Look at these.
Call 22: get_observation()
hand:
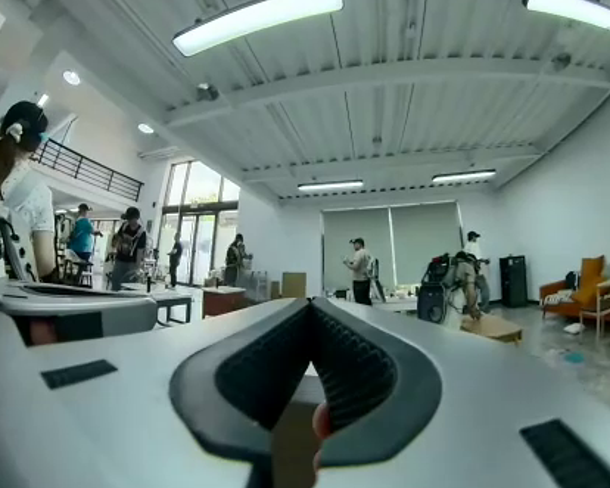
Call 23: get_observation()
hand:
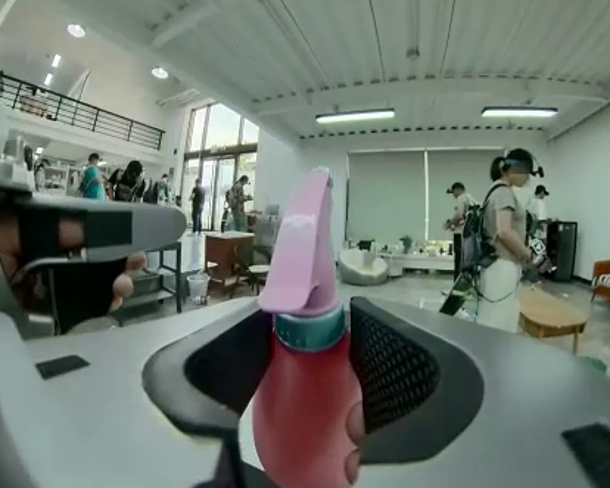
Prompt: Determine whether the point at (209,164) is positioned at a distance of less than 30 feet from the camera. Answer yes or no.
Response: yes

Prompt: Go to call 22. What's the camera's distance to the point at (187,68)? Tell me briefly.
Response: The camera is 5.2 feet from the point at (187,68).

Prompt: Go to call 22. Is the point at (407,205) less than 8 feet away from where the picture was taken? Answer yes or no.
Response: no

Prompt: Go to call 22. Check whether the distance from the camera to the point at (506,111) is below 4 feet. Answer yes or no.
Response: no

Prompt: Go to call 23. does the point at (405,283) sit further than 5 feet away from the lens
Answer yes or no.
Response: yes

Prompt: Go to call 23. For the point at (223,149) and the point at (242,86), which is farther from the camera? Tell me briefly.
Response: The point at (223,149) is deeper.

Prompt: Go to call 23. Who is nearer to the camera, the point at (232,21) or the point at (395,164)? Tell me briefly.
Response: The point at (232,21) sits closer.

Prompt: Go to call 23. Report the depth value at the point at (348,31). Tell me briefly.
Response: It's 5.1 feet away.

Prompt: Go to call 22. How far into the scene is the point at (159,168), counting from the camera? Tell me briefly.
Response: The point at (159,168) sits about 22.5 feet away.

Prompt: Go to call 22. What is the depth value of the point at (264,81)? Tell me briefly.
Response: Somewhere near 6.0 feet.

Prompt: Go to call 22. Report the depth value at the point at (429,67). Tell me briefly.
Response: The depth is 4.6 feet.

